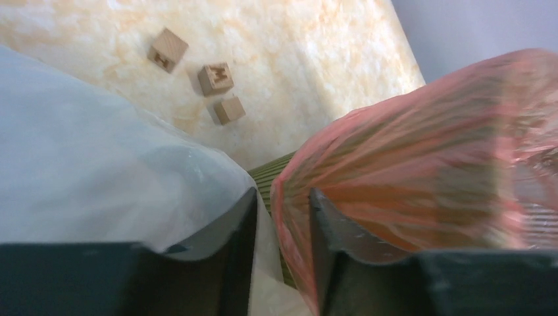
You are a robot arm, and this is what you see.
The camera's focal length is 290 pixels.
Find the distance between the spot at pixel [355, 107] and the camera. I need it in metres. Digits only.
0.507
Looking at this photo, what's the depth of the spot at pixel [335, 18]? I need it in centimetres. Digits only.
51.5
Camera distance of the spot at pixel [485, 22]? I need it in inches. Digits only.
22.8
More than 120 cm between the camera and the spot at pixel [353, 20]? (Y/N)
N
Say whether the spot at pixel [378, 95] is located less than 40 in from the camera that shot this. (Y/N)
Y
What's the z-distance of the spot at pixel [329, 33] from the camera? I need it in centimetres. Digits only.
50.0
